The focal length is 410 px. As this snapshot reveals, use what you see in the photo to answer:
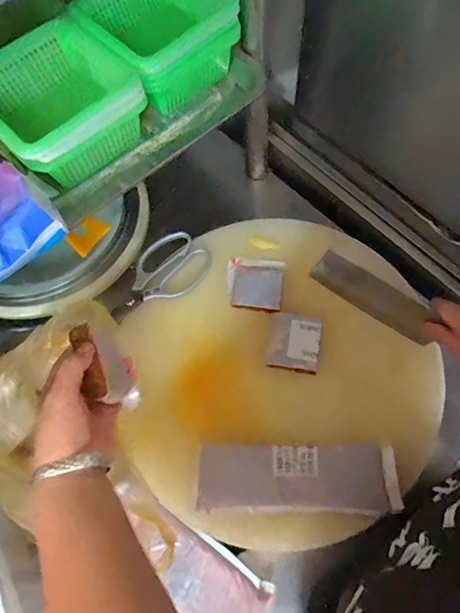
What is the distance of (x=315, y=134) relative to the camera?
2.102ft

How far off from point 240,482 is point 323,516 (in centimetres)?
9.5

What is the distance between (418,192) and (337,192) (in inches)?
5.35

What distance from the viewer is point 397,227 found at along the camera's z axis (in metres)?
0.617

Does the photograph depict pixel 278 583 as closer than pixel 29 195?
No

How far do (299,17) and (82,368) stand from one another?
54.1 centimetres

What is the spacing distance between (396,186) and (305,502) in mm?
446

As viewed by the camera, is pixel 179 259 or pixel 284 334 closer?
pixel 284 334

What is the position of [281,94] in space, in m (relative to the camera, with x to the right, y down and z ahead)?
(0.084, -0.349, 0.644)

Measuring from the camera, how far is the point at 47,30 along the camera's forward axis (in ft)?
1.431

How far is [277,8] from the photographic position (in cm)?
55.9

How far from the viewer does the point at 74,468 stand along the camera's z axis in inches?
12.96

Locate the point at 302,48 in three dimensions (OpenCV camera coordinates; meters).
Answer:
(0.106, -0.378, 0.568)

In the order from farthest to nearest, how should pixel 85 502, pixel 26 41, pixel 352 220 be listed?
pixel 352 220 → pixel 26 41 → pixel 85 502

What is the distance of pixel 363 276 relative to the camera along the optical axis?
1.498 ft

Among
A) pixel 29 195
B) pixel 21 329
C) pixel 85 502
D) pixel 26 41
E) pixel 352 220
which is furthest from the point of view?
pixel 352 220

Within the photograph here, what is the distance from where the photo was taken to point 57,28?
1.431 feet

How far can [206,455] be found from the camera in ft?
1.540

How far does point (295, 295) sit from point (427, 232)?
0.751 feet

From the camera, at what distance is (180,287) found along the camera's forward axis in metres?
0.566

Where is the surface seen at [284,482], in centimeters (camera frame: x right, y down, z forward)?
(6.0, 19.2, 45.4)

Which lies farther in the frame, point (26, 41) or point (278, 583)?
point (278, 583)

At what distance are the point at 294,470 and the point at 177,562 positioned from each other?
6.95 inches
